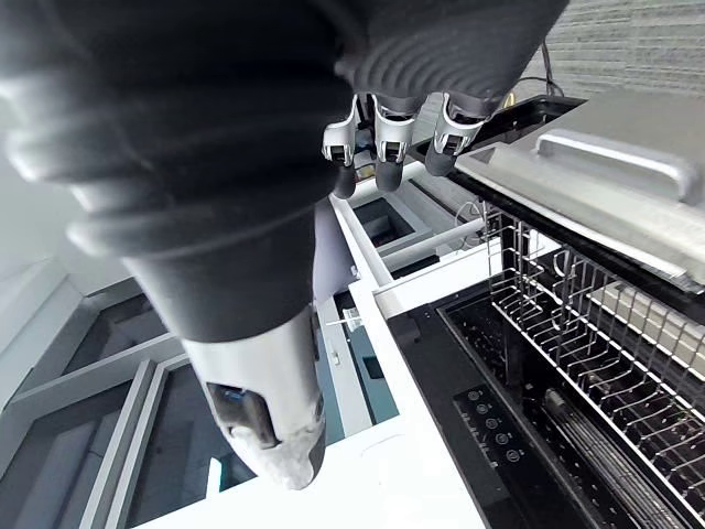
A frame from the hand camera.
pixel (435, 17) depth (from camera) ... 6 centimeters
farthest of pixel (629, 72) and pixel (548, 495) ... Pixel (629, 72)
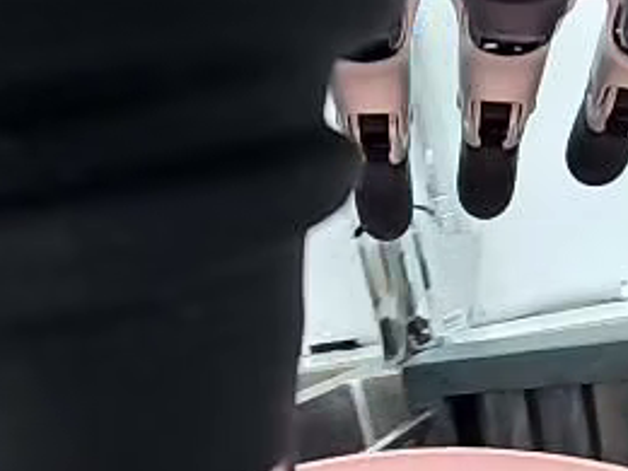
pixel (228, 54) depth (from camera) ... 5 centimeters
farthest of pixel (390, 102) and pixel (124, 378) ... Pixel (390, 102)
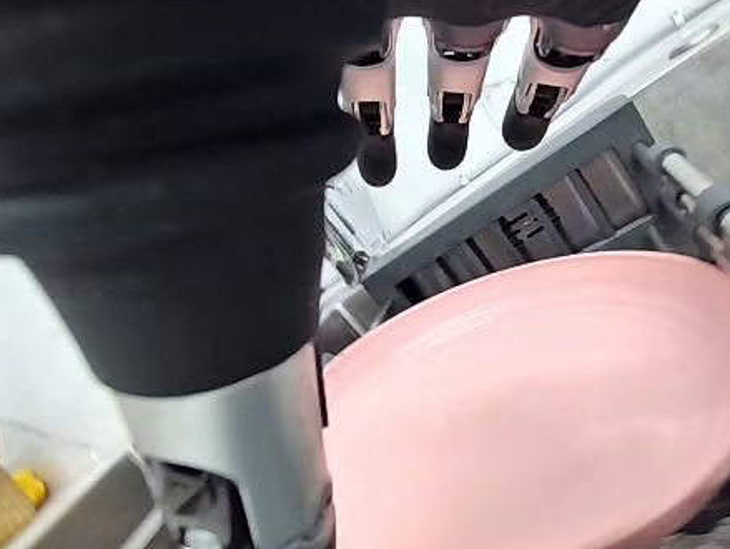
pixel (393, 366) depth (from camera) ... 28 centimeters
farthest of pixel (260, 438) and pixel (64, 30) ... Pixel (260, 438)
